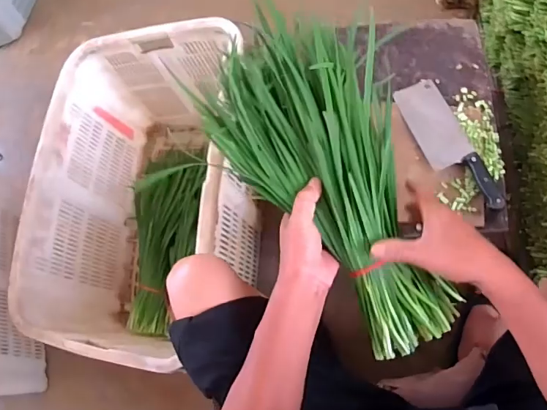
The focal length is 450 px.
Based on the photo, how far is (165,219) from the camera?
1.049 m

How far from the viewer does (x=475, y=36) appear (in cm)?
77.9

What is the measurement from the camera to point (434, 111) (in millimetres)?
737

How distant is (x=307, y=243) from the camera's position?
1.700 ft

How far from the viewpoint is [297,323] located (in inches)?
19.85

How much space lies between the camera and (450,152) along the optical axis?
0.695m

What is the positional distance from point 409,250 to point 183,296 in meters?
0.297

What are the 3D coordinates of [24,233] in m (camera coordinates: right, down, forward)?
(-0.528, 0.074, 0.846)

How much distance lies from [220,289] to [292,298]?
0.116 meters

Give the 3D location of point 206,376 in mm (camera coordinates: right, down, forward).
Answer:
(-92, 218, 543)

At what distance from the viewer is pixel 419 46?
2.632 ft

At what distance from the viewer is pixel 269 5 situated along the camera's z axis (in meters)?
0.534

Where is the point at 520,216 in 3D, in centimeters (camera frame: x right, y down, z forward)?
(54.2, 3.7, 88.8)

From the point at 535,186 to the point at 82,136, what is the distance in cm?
103.8

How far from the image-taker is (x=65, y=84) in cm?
95.9

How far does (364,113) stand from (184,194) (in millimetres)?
644
